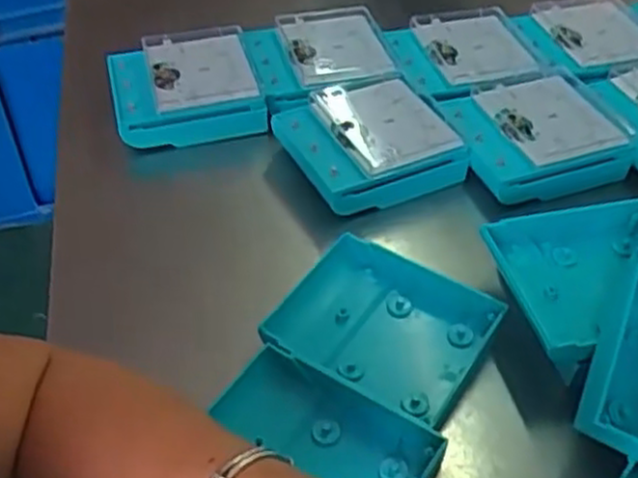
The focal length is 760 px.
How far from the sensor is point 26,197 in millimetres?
1521

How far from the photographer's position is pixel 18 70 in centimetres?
136.5

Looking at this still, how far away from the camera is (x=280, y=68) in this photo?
0.626 m

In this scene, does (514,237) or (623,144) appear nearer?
(514,237)

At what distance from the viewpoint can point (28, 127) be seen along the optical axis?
1.451m

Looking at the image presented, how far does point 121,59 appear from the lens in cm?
62.7

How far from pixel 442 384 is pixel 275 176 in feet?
0.735

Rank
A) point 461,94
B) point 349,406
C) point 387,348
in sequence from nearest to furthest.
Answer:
point 349,406, point 387,348, point 461,94

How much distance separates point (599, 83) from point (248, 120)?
0.931ft

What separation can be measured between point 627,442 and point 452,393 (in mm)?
98

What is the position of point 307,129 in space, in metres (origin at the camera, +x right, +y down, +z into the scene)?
(-0.009, -0.081, 0.566)

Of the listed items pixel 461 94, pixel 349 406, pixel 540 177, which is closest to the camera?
pixel 349 406

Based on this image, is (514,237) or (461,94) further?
(461,94)

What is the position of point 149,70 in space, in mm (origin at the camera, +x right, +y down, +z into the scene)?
(-135, -134, 605)

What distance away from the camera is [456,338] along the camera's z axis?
18.41 inches

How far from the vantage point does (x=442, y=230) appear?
0.585 metres

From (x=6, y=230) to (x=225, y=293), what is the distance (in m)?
0.990

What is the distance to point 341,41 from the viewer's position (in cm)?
63.9

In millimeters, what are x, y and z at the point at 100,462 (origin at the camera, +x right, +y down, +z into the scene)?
(-90, 92, 314)

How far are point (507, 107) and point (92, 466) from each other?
0.418 metres

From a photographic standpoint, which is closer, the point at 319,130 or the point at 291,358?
the point at 291,358

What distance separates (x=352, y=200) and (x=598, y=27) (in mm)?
310

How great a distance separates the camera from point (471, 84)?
0.600m
